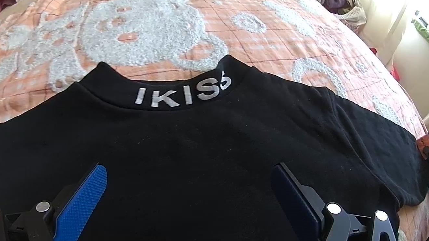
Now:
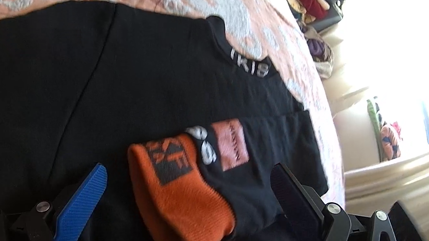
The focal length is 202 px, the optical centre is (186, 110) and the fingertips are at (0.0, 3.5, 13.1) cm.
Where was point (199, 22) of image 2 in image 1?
[70, 90]
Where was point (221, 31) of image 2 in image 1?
[108, 79]
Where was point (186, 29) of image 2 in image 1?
[55, 110]
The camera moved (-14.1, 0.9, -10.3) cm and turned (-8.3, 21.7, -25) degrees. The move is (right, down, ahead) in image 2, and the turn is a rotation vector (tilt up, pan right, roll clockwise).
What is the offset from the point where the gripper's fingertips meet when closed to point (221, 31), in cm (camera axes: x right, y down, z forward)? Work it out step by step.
In image 1: (108, 79)
Lens distortion: small
Corrected for the turn = (108, 79) rotated by (8.3, -21.7, 25) degrees = (32, -23)
Parallax in x = 32 - 221 = -189 px
Pixels from centre = 32 - 186 = -154 px
Depth = (focal length × move right - pixels from centre × move ahead) / parallax = (202 × (-14.1) - (-154) × (-10.3)) / (-189) = (-2848.2 - 1586.2) / (-189) = -4434.4 / (-189) = 23.5 cm
Right of the camera ≈ 4.3 cm
Down from the camera ≈ -9.9 cm
Offset = (right, down, depth) - fingertips = (4.3, -9.9, 23.5) - (0.0, 3.5, 13.1) = (4.3, -13.4, 10.4) cm
Would the fingertips close on that exact spot? no
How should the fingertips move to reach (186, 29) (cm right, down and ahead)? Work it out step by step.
In image 1: (55, 110)
Lens distortion: too large to triangulate
Depth ≈ 19.4 cm
Right of the camera ≈ 0.0 cm
Down from the camera ≈ -8.3 cm
Offset = (right, down, depth) - fingertips = (0.0, -8.3, 19.4) - (0.0, 3.5, 13.1) = (0.0, -11.8, 6.3) cm
Would the fingertips close on that exact spot? no
